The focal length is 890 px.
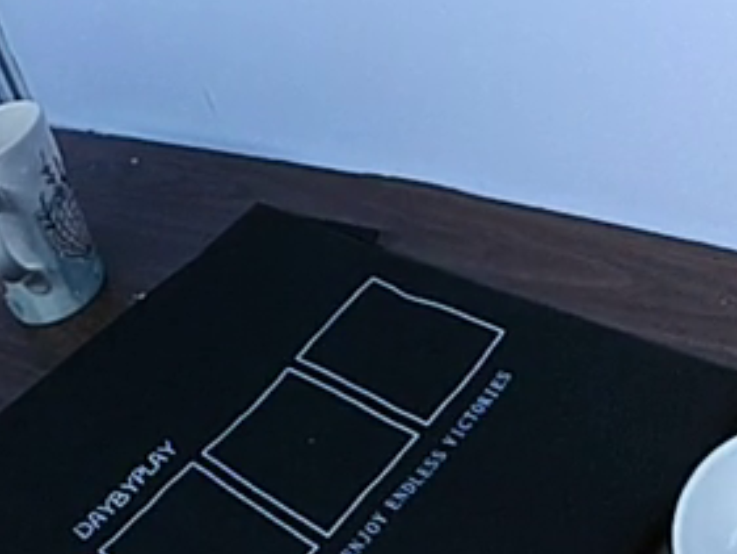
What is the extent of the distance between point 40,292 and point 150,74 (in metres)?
0.266

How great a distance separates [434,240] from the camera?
0.586m

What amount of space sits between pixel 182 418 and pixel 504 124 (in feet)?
0.914

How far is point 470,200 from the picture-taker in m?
0.615

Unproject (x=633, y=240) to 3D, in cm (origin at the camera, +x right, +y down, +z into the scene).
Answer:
(16.7, -2.5, 54.5)

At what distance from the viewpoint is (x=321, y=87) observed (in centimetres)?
65.5

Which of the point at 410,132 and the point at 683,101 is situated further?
the point at 410,132

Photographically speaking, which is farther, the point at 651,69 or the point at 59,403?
the point at 59,403

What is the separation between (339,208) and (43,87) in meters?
0.440

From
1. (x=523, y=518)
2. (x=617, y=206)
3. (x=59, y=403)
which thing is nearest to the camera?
(x=523, y=518)

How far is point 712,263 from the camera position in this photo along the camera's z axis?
512 millimetres

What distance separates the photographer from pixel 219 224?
65.8cm

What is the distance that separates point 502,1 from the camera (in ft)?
1.709

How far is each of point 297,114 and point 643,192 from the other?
28.1cm

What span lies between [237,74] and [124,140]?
0.172 m

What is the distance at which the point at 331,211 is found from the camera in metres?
0.641

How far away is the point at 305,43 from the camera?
0.636 m

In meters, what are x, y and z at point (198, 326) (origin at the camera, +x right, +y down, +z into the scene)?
(-0.107, 0.031, 0.550)

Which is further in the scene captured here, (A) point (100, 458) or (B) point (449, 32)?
(B) point (449, 32)

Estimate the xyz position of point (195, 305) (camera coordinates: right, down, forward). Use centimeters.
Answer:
(-11.1, 1.8, 56.4)

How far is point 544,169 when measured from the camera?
578 mm

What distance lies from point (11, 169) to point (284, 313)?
0.197m

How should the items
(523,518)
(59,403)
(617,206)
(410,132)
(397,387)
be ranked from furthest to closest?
(410,132) > (617,206) > (59,403) > (397,387) > (523,518)
